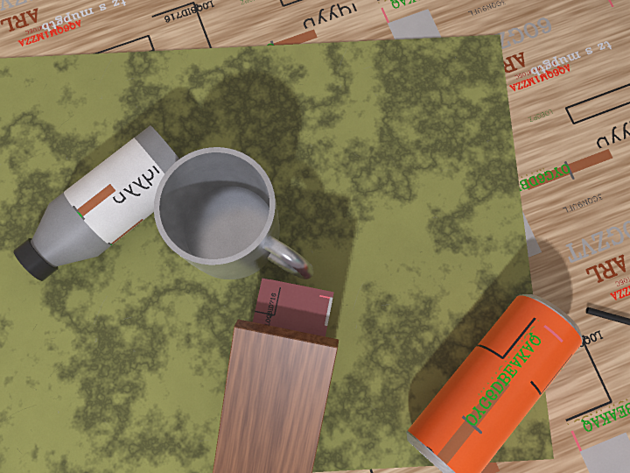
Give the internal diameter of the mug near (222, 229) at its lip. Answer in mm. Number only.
72

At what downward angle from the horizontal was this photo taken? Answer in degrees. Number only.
78

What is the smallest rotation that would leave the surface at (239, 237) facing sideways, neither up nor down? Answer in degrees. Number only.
90

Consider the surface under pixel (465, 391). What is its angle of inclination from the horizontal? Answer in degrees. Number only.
43

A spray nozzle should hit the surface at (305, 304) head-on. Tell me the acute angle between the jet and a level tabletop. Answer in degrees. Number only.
90

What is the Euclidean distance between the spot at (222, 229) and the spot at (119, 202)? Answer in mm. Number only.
79

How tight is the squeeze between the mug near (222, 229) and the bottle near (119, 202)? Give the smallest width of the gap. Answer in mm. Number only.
5

